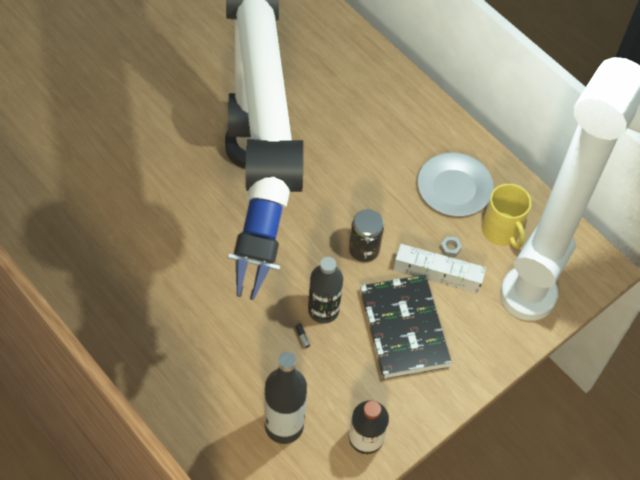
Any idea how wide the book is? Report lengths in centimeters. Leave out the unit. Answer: 14
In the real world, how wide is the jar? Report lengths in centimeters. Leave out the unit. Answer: 6
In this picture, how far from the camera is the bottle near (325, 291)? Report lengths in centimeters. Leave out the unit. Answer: 220
